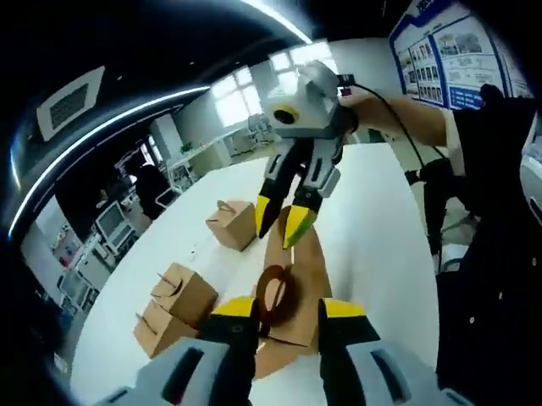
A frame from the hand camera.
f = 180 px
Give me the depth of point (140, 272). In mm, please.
486 mm
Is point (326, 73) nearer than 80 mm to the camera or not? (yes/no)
no
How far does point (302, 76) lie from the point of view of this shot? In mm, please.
141 mm
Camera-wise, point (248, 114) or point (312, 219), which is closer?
point (312, 219)
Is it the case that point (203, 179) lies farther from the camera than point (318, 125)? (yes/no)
yes
